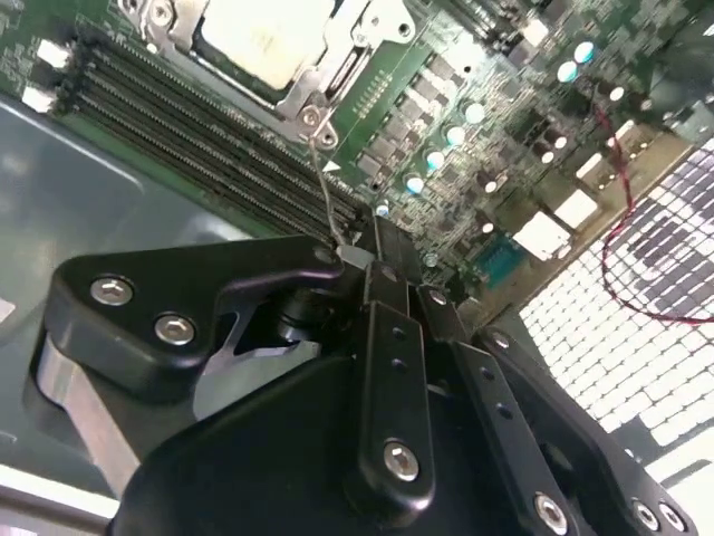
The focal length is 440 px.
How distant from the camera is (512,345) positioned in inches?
4.64

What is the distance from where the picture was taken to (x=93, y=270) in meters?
0.073

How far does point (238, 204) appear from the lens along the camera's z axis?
22.1 centimetres

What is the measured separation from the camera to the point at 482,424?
78 millimetres

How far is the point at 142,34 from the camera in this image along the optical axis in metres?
0.177

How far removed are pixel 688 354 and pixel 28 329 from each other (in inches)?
12.62

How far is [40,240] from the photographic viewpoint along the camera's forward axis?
22.4cm

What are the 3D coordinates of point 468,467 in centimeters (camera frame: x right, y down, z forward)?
(1.9, 3.4, 7.5)

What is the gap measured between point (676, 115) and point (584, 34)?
52 mm

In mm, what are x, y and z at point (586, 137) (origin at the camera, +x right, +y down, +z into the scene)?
(110, -61, 209)

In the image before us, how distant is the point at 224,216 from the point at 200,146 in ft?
0.120

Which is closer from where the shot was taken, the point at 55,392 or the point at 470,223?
the point at 55,392

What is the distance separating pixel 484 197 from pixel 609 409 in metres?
0.114

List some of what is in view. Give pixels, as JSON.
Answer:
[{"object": "thin wire socket lever", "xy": [330, 209]}]

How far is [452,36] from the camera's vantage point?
0.186 meters

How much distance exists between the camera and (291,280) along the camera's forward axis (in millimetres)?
101

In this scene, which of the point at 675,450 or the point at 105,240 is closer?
the point at 675,450
